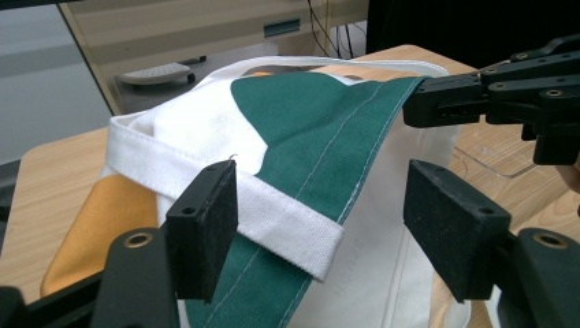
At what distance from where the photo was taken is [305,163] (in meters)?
0.149

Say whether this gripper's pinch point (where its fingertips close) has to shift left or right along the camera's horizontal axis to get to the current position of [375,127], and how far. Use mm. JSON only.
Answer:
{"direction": "right", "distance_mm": 33}

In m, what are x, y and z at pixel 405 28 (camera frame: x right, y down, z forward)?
(0.591, -0.687, 1.495)

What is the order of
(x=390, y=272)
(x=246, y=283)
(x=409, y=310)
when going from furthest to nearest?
(x=390, y=272) → (x=409, y=310) → (x=246, y=283)

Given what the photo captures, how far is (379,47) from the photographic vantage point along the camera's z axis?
153.7cm

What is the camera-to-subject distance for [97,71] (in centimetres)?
124.6

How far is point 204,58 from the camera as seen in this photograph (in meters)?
2.109

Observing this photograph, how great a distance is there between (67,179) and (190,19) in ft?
3.797

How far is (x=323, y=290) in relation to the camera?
24.8 cm

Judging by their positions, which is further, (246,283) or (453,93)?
(453,93)

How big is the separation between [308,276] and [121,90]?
6.752 feet

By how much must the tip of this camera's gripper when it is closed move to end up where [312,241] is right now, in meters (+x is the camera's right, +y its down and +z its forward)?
(-0.001, 0.026, 0.010)

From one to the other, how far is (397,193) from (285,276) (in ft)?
0.676

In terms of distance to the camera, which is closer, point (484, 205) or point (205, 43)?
point (484, 205)

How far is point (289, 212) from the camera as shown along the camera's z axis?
0.128 metres

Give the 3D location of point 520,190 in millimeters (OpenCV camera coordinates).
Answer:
(276, 33, 350)

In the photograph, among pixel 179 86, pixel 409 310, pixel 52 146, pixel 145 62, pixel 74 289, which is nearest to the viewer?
pixel 74 289

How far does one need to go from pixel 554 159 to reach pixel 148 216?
0.215 m

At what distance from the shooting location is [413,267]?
0.276m

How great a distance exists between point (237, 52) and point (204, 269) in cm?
234.5

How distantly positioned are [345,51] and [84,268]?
1984mm

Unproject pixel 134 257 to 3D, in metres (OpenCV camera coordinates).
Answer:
(-0.031, 0.019, 0.059)

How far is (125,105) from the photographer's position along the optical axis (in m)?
1.695

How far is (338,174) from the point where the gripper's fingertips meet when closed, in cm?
3.1

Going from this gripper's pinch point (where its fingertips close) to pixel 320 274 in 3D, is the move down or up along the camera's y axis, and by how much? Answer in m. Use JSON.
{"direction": "down", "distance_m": 0.038}

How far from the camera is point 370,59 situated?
0.654 metres

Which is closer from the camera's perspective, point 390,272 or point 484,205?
point 484,205
